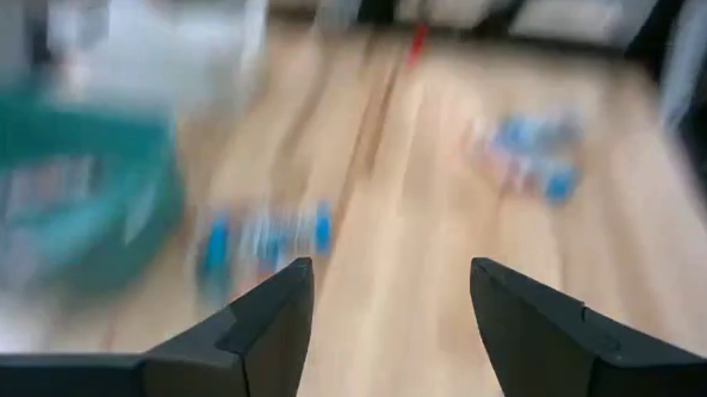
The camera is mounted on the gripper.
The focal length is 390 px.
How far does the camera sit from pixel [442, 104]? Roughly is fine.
453 millimetres
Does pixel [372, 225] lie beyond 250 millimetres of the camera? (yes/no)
yes
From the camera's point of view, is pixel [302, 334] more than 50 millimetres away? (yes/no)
yes
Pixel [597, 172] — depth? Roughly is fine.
380 millimetres
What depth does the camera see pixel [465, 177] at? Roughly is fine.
372 millimetres
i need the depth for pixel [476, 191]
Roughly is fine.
360 millimetres
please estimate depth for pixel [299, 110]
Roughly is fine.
441 millimetres
